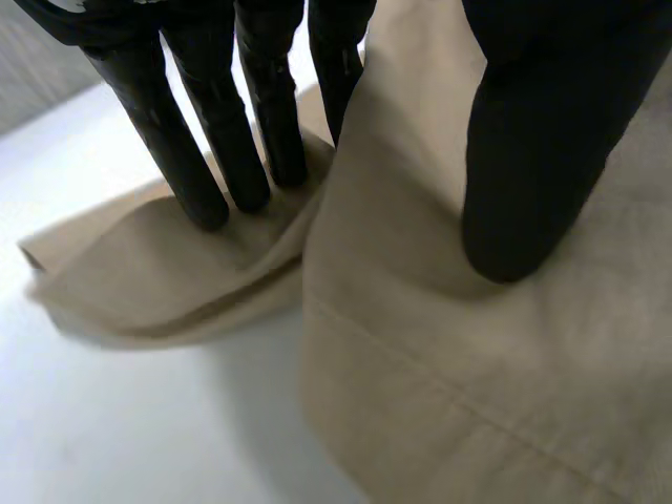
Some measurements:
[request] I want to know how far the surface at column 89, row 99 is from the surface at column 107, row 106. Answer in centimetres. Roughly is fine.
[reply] 5cm
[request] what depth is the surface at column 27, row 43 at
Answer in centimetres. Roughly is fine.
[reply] 49cm
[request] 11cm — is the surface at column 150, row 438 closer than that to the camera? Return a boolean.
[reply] false
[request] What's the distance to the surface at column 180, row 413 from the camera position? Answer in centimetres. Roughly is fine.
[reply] 22cm
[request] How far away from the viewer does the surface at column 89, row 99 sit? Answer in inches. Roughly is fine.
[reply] 20in
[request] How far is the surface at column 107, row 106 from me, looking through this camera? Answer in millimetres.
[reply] 489mm
